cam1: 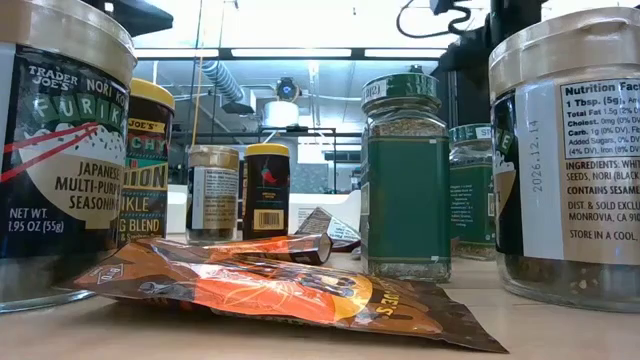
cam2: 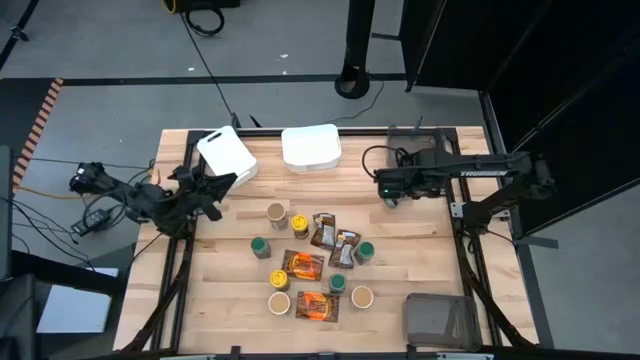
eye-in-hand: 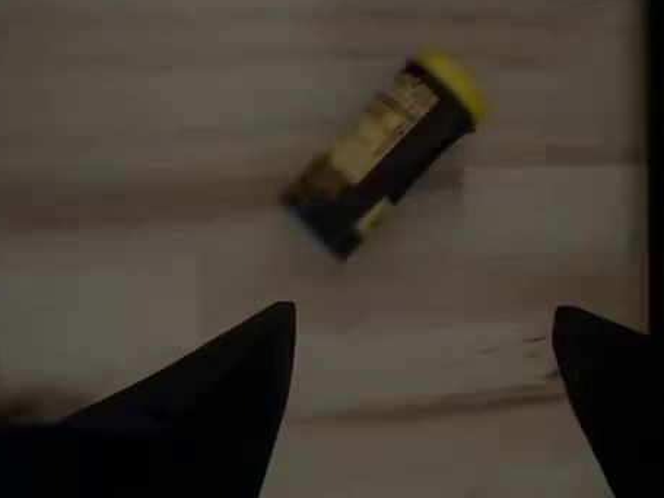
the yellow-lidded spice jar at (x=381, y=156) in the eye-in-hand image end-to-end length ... 0.110 meters
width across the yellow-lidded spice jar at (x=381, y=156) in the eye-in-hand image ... 0.041 meters
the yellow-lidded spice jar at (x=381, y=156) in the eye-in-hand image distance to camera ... 0.230 meters
